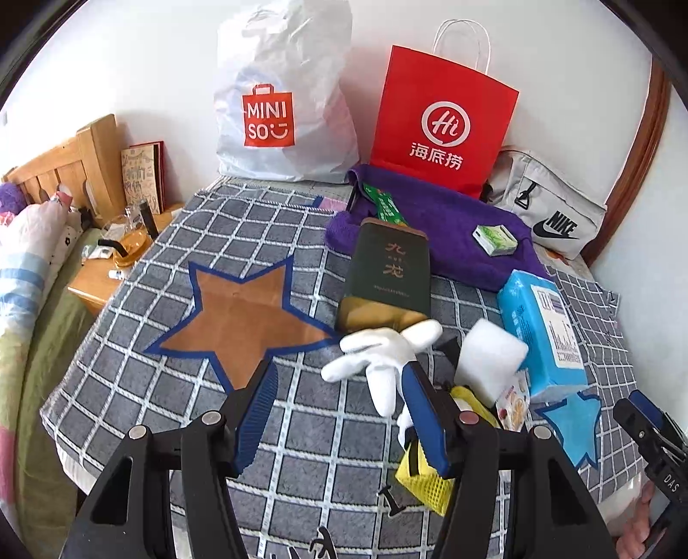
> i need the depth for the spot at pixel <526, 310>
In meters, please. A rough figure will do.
around 0.25 m
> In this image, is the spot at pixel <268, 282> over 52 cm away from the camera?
no
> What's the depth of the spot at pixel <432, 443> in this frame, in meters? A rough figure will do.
around 0.07 m
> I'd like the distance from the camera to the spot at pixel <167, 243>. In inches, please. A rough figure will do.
around 12 in
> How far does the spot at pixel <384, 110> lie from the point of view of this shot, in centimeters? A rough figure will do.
around 38 cm
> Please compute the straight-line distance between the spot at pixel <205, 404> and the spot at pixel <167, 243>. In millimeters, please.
around 227 mm
